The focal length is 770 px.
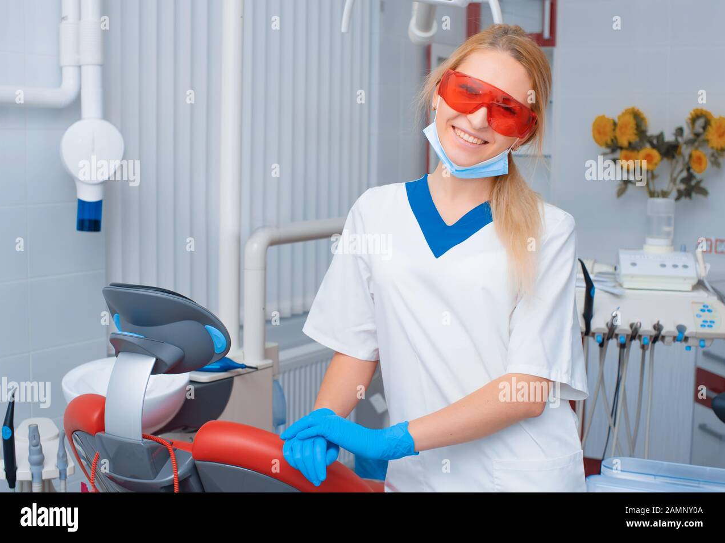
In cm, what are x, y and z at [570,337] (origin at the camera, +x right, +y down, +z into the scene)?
(33, 11, 123)

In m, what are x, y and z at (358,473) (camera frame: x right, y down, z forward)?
(-0.01, 0.58, 2.19)

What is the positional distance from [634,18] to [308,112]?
184cm

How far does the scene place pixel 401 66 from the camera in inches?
134

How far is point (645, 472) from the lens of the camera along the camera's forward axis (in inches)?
50.0

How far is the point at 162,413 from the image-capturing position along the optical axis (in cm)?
143

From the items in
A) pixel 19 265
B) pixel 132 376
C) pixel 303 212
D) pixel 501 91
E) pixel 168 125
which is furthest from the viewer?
pixel 303 212

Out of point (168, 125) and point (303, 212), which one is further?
point (303, 212)

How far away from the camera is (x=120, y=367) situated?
1.03 metres

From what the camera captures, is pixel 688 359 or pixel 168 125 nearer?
pixel 168 125

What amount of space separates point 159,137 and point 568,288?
58.3 inches

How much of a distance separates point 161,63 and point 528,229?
4.79ft

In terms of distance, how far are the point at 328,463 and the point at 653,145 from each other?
2982 millimetres

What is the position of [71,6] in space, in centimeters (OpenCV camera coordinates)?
(-72, -66, 189)

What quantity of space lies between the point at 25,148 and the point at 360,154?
62.2 inches

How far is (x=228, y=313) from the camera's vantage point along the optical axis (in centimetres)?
205

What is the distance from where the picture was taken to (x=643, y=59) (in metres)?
3.72

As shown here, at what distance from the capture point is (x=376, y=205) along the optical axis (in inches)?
53.6

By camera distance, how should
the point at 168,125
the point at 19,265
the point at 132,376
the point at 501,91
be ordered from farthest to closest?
the point at 168,125 > the point at 19,265 > the point at 501,91 > the point at 132,376

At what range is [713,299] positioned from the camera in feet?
7.40

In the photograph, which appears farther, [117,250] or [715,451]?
[715,451]

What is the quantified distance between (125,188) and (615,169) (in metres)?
2.48

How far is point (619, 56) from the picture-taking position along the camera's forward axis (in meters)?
3.77
